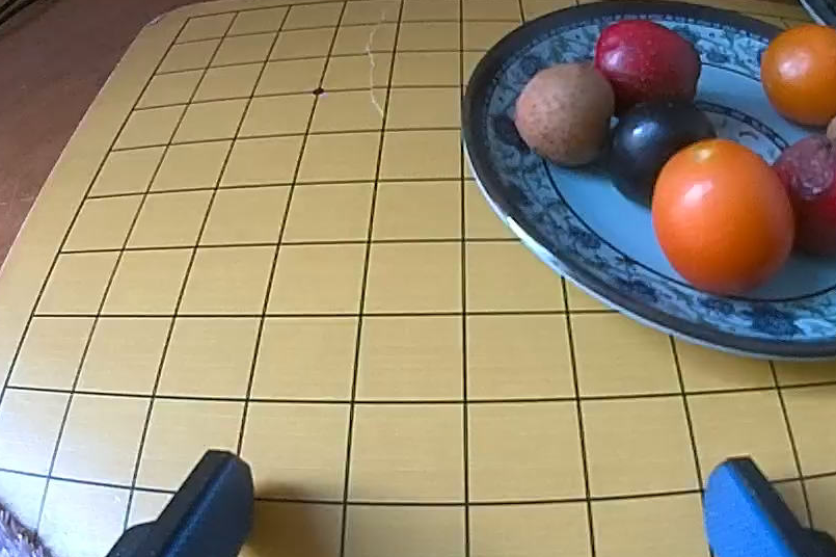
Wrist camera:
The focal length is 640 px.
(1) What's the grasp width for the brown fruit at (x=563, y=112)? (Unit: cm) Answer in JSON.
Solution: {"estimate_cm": 2.5}
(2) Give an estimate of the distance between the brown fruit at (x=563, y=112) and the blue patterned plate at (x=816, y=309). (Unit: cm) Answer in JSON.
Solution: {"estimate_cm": 7.9}
